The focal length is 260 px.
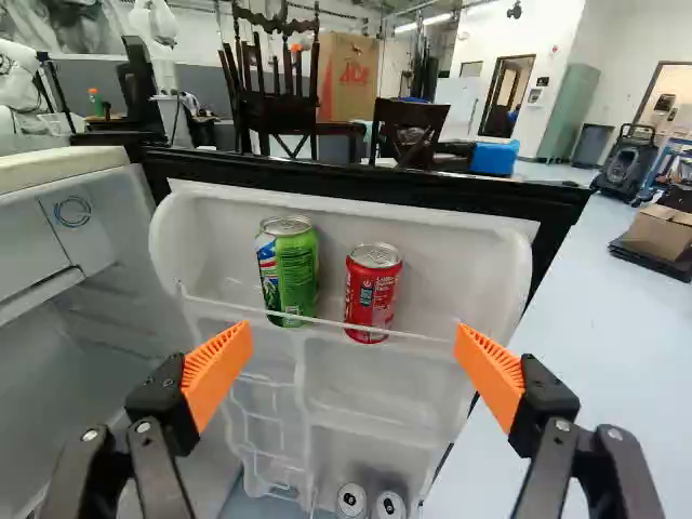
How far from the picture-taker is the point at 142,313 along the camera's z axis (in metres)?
0.433

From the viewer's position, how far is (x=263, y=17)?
4.950 ft

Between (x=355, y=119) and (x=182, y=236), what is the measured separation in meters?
2.450

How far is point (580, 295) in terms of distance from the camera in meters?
1.494

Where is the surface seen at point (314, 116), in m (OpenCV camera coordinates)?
(-0.298, -1.075, 1.809)

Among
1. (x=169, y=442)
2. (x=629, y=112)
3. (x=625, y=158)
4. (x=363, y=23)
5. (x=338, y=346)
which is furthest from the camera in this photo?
(x=363, y=23)

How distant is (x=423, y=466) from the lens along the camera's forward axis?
1.453 ft

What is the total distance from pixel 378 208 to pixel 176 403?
22.2 cm

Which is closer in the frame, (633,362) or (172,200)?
(172,200)

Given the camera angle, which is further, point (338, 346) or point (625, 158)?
point (625, 158)

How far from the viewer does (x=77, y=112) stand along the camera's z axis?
2.067 metres

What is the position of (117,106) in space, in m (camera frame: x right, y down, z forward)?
(-2.108, -1.437, 2.213)

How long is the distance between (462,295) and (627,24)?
315.01 inches

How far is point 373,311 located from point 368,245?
7.0 cm

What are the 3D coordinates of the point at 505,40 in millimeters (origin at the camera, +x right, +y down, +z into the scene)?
(3216, -4950, 5458)

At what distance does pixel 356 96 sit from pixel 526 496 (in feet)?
8.848

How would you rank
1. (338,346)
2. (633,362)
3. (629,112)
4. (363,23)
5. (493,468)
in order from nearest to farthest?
1. (338,346)
2. (493,468)
3. (633,362)
4. (629,112)
5. (363,23)

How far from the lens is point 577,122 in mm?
5462

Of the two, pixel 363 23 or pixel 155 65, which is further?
pixel 363 23

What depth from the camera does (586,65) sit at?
191.21 inches

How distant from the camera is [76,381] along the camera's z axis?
0.476 m

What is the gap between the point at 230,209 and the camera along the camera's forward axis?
30.0 cm

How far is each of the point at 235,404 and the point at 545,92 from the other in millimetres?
7272
